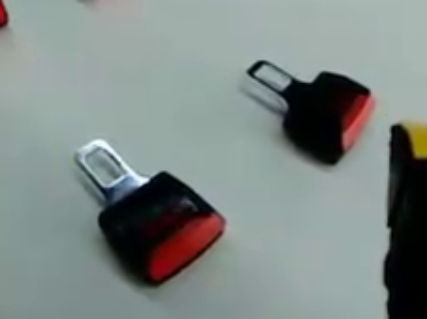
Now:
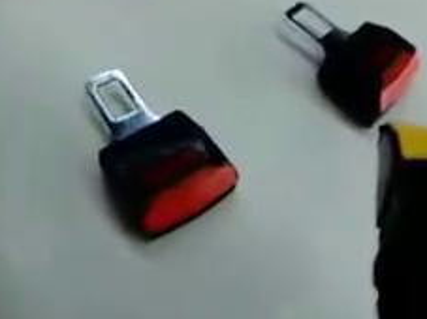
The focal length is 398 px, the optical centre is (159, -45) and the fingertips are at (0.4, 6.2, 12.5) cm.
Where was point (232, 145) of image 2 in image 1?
[215, 197]
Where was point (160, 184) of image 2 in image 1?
[157, 238]
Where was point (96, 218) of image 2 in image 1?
[104, 273]
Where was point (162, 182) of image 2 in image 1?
[158, 236]
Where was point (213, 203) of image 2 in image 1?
[206, 248]
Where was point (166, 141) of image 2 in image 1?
[156, 200]
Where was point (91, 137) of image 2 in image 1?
[87, 204]
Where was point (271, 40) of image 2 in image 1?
[237, 97]
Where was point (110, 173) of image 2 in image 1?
[110, 233]
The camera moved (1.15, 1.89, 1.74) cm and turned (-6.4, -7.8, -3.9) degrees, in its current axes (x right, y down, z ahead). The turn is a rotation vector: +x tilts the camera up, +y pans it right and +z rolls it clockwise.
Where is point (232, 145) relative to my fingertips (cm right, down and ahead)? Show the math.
Match in image 1: (215, 197)
Lens distortion: too large to triangulate
Depth ≈ 18.0 cm
Right of the camera ≈ 3.6 cm
Down from the camera ≈ 9.5 cm
From the fingertips = (right, down, depth) - fingertips = (3.6, 9.5, 18.0) - (0.4, 6.2, 12.5) = (3.2, 3.3, 5.5) cm
If I closed now, would that point be between the fingertips? no
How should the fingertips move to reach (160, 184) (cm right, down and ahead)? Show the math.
Match in image 1: (157, 238)
Lens distortion: too large to triangulate
Depth ≈ 14.1 cm
Right of the camera ≈ 0.0 cm
Down from the camera ≈ 9.3 cm
From the fingertips = (right, down, depth) - fingertips = (0.0, 9.3, 14.1) - (0.4, 6.2, 12.5) = (-0.4, 3.1, 1.6) cm
If I closed now, would that point be between the fingertips? no
